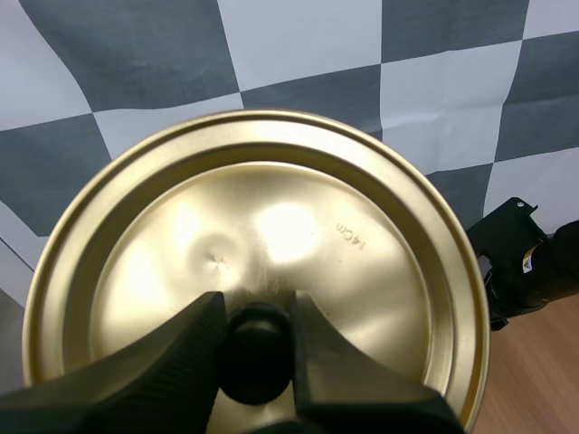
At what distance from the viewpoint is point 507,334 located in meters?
0.538

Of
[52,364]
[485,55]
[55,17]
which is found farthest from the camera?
[485,55]

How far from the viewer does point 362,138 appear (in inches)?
5.81

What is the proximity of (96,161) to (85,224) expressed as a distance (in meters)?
0.293

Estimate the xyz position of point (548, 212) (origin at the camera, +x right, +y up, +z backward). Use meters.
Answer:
(0.388, 0.006, -0.535)

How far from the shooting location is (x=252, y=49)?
0.356m

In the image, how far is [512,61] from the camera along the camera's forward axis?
1.301 feet

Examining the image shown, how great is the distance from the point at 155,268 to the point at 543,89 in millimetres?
484

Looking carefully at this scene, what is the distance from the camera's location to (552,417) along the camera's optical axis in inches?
17.82

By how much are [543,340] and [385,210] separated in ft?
1.756

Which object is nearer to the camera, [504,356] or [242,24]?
[242,24]

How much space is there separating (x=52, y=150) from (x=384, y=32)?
37.4 centimetres

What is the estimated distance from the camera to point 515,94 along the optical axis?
1.387 feet

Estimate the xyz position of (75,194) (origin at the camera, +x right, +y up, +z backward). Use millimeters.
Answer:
(-255, 25, -404)

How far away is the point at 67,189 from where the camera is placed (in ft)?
1.312

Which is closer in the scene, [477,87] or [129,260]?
[129,260]

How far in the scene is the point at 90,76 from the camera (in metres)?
0.342

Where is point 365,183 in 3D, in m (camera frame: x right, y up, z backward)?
(0.029, 0.014, -0.150)

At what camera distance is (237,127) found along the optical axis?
14.8cm

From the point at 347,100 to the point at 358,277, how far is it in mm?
304

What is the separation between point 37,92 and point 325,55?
29.0 centimetres

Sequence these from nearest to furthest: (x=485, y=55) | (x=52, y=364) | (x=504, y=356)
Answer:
(x=52, y=364) → (x=485, y=55) → (x=504, y=356)

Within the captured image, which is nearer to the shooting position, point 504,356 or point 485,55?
point 485,55
